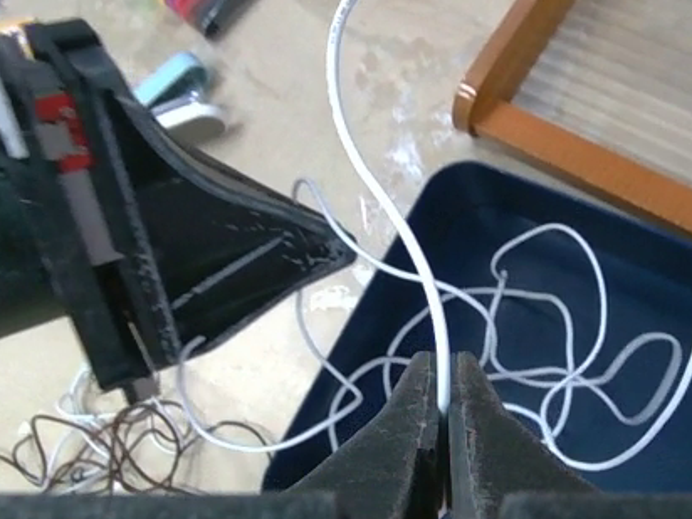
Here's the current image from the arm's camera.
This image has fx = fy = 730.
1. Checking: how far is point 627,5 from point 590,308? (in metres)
0.174 m
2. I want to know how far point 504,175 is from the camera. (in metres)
0.324 m
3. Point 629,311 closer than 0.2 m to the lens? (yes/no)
No
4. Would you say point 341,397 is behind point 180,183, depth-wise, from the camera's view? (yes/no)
Yes
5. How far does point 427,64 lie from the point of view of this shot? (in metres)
0.425 m
